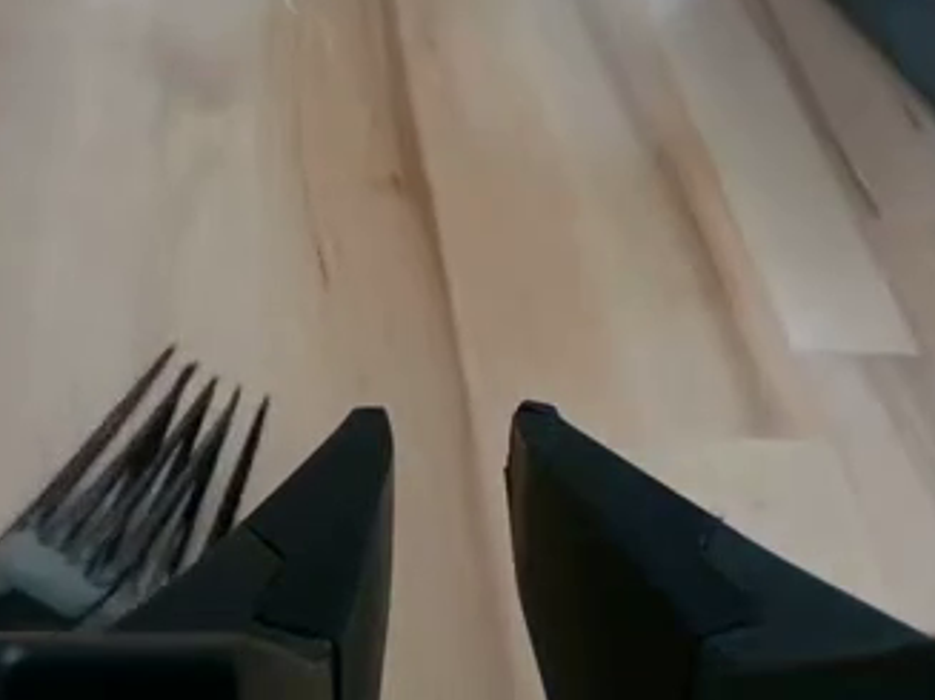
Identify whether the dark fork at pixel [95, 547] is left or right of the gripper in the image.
left
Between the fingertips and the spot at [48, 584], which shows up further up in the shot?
the fingertips
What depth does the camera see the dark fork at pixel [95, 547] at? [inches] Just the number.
6.6
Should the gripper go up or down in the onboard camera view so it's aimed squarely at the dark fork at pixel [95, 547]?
down
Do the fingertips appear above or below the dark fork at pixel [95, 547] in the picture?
above
